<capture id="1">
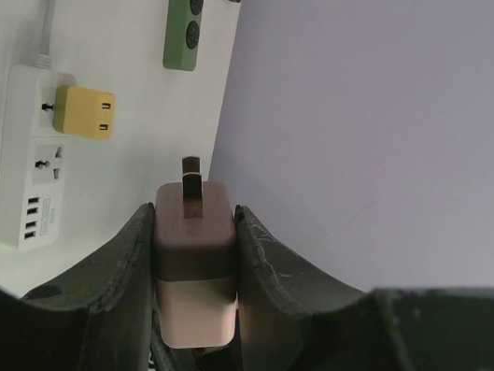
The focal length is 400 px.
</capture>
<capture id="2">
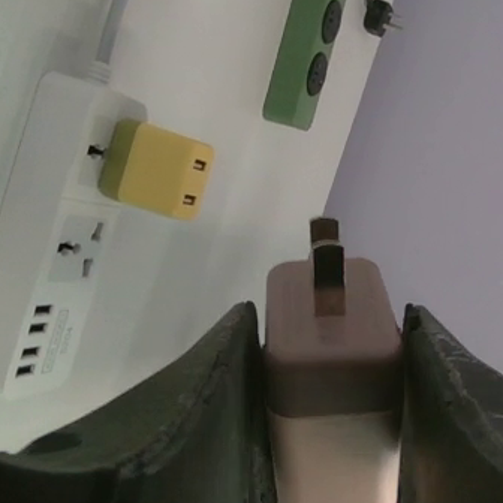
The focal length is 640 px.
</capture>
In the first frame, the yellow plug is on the left.
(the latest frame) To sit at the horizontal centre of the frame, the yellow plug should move right.
